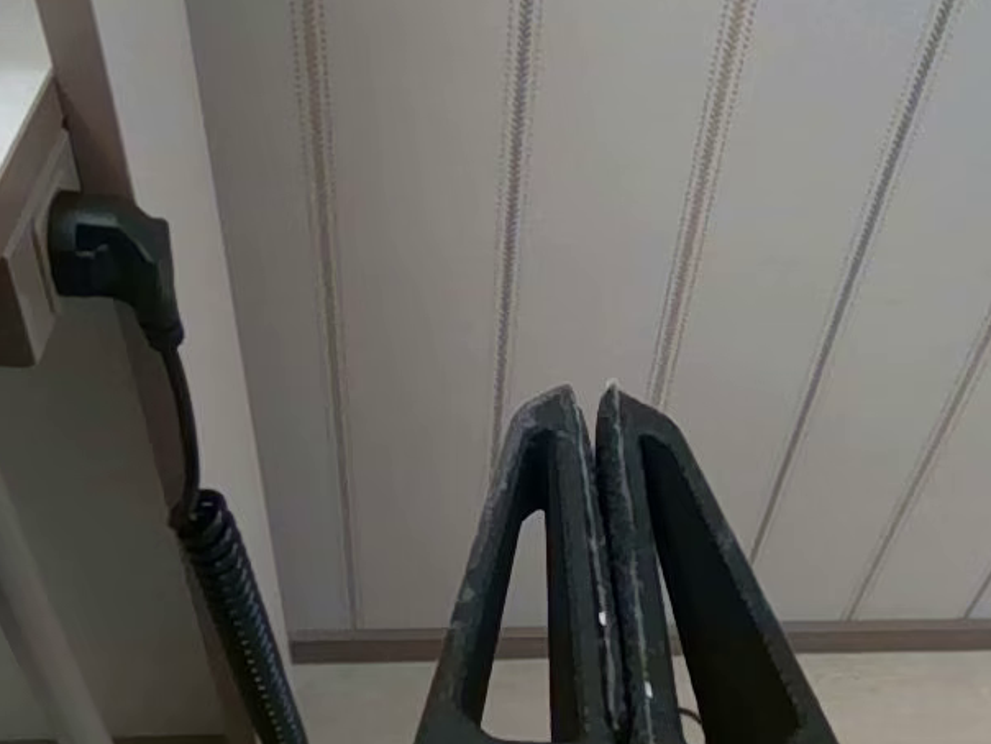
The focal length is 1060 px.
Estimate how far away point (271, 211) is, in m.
0.72
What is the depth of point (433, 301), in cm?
79.2
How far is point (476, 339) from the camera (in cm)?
82.2
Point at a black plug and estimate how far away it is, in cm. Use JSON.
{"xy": [110, 245], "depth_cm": 36.1}
